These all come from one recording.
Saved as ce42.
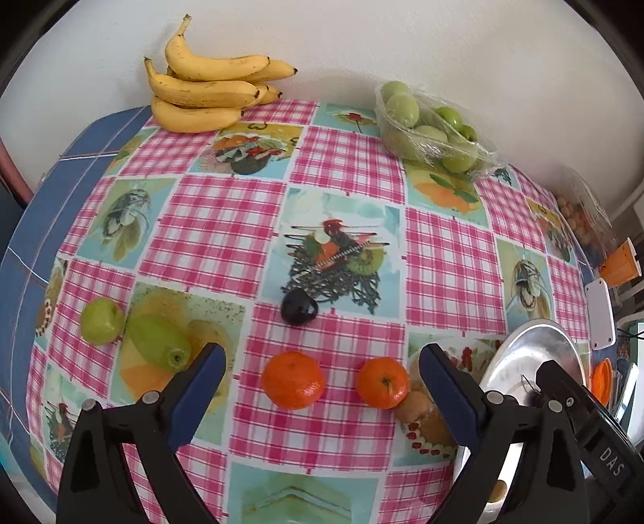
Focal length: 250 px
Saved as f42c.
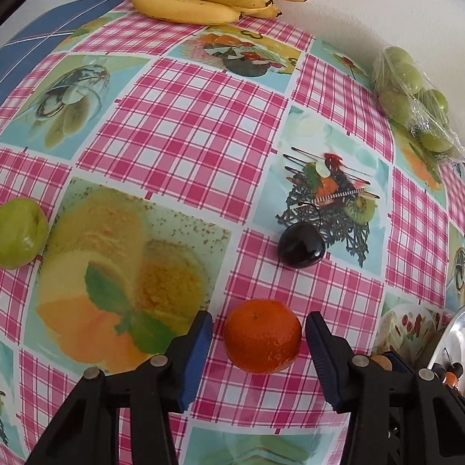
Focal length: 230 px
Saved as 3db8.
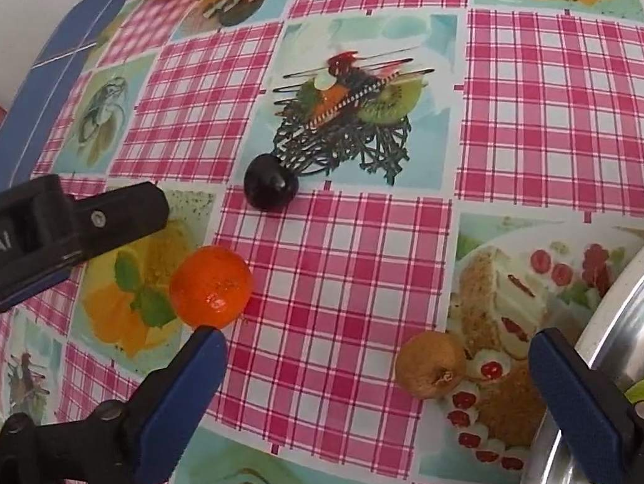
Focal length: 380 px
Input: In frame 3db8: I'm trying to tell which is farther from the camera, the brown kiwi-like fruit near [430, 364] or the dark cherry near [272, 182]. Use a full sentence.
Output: Looking at the brown kiwi-like fruit near [430, 364] and the dark cherry near [272, 182], the one further back is the dark cherry.
